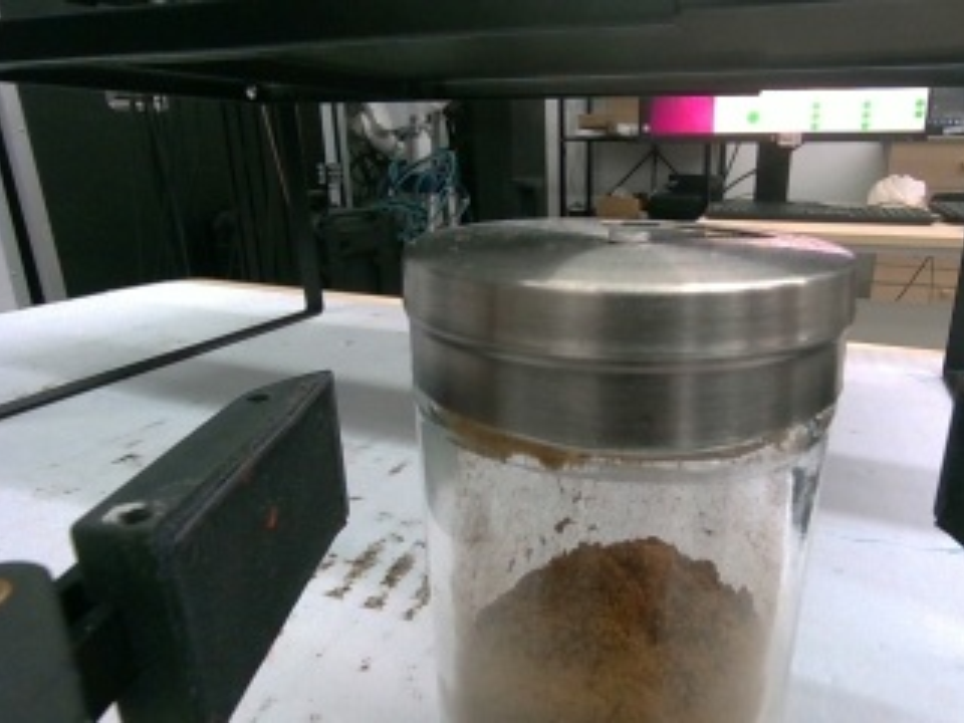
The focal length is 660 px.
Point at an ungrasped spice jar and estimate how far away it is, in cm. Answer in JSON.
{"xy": [625, 465], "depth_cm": 5.7}
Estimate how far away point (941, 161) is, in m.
2.07
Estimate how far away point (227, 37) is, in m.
0.18
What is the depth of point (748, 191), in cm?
313.0
